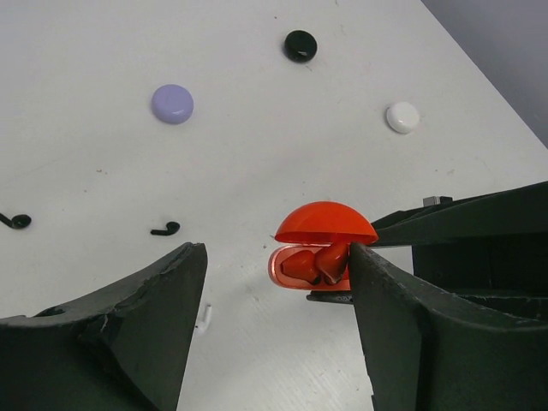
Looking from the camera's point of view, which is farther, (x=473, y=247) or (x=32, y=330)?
(x=473, y=247)

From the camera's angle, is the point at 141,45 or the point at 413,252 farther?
the point at 141,45

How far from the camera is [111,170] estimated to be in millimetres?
383

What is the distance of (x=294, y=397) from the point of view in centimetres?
35.6

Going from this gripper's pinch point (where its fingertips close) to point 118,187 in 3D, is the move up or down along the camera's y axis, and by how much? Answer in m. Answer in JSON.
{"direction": "up", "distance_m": 0.042}

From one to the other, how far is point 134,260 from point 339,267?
0.280m

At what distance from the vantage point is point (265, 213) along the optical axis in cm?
41.0

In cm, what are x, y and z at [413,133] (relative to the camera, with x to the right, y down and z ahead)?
(20.8, -11.4, 50.1)

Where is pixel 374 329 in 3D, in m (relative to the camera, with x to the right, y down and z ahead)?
(0.032, 0.039, 0.108)

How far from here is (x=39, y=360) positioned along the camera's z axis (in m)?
0.053

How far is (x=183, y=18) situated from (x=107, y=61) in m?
0.126

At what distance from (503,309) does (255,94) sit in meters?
0.394

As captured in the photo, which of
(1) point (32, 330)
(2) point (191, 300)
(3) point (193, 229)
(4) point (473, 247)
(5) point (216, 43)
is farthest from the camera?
(5) point (216, 43)

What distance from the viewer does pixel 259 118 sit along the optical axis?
1.470 feet

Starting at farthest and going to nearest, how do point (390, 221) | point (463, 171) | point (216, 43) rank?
point (463, 171) → point (216, 43) → point (390, 221)

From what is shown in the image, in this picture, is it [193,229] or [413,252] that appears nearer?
[413,252]

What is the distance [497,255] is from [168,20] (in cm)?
48.5

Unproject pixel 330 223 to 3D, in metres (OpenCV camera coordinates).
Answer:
(0.025, 0.007, 0.147)

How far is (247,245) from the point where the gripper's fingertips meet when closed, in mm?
248

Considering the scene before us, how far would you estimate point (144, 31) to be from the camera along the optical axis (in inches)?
17.64

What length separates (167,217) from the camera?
382 millimetres

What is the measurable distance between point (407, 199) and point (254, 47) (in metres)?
0.305

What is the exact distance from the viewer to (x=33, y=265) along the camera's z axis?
33.7cm

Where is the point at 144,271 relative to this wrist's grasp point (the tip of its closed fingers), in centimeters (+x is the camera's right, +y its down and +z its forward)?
(-4.2, 0.2, -4.2)

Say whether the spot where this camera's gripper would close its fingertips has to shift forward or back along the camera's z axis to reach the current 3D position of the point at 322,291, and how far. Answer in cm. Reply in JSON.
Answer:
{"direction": "forward", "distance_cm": 1.9}

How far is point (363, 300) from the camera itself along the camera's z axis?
12.1cm

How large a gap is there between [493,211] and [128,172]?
0.360m
